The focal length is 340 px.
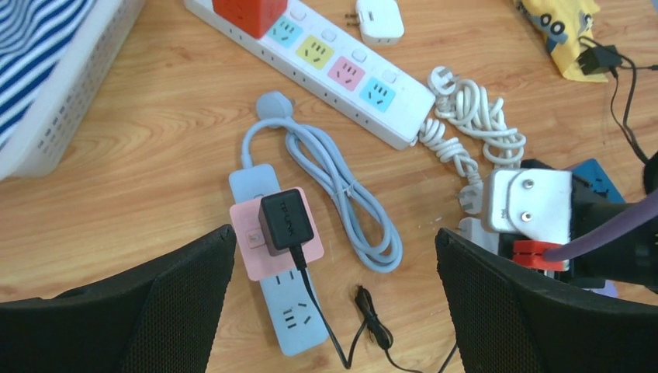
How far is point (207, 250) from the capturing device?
117 millimetres

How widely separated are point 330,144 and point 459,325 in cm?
26.0

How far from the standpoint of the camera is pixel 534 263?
0.184 meters

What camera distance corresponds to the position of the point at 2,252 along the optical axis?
27.9cm

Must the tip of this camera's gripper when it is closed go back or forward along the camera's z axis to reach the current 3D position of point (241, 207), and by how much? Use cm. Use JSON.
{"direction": "forward", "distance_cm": 9.9}

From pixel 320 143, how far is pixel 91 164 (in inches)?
8.71

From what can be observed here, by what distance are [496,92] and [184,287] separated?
1.569 feet

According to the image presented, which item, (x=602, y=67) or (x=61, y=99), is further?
(x=602, y=67)

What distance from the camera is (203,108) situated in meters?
0.354

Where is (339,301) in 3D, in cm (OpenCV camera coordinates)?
(0.5, 11.1, 33.4)

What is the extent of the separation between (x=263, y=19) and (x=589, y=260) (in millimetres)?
350

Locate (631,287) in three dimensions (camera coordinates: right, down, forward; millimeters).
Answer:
(380, 126, 425)

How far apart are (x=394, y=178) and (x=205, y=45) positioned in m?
0.261

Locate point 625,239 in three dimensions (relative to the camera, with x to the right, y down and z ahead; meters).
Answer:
(0.189, 0.032, 0.216)

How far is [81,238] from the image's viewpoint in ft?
0.968

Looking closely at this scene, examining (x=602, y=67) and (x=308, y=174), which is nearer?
(x=308, y=174)

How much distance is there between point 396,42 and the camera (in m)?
0.435

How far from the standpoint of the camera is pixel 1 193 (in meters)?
0.289

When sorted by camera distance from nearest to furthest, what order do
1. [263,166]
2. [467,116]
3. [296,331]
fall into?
1. [296,331]
2. [263,166]
3. [467,116]

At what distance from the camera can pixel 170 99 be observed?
1.140 ft

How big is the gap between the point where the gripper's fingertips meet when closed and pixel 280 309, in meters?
0.174

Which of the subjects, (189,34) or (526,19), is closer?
(189,34)

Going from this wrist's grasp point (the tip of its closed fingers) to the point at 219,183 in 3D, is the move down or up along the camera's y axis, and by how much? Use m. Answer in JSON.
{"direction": "up", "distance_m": 0.025}

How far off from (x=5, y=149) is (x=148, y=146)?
12.5 centimetres

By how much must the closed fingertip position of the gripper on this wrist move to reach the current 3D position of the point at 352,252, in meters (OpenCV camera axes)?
(0.019, 0.046, 0.201)

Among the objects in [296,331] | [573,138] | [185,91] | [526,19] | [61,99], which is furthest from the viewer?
[526,19]

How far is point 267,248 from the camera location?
9.58 inches
